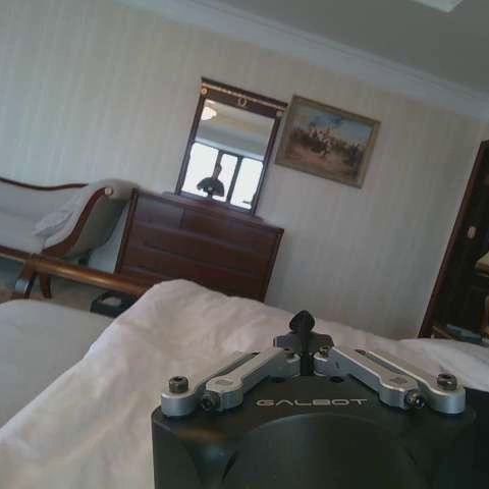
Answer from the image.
Check whether the width of the framed painting seen at (327, 142) is under 1 foot. Write 1 for yes and 0 for no.
Answer:
0
I want to know how far the dark wood dresser seen at (177, 236) is from the framed painting seen at (327, 142).
Answer:
5.0 feet
Say which is nearer to the lens: the framed painting seen at (327, 142) or the dark wood dresser seen at (177, 236).
Answer:
the dark wood dresser
